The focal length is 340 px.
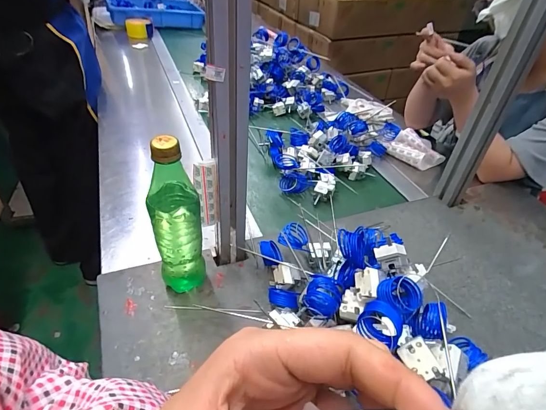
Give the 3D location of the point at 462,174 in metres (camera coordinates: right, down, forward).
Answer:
(0.375, -0.060, 0.676)

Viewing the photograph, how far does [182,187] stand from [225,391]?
1.096 ft

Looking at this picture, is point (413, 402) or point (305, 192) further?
point (305, 192)

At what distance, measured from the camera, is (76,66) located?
2.931 feet

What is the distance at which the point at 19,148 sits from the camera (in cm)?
106.4

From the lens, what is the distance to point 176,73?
3.737ft

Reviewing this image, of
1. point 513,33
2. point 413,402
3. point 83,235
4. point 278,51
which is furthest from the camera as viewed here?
point 83,235

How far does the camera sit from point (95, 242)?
1.255m

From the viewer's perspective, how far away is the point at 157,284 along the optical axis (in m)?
0.505

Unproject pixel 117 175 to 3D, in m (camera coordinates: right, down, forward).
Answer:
(-0.320, -0.062, 0.709)

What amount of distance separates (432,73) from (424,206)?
0.891ft

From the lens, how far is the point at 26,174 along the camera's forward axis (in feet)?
3.746

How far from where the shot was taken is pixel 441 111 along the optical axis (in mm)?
916

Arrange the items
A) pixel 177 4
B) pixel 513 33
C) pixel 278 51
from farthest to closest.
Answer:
1. pixel 177 4
2. pixel 278 51
3. pixel 513 33

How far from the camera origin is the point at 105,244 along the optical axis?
57.7 cm

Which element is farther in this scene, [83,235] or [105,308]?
[83,235]

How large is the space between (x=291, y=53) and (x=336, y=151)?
0.432 meters

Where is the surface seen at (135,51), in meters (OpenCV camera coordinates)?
(-0.558, -0.621, 1.390)

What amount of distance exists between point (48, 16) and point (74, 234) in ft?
2.423

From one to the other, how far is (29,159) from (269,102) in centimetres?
77.1

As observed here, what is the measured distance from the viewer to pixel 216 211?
1.640ft

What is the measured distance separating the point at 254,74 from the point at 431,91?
18.38 inches

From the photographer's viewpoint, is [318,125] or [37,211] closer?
[318,125]
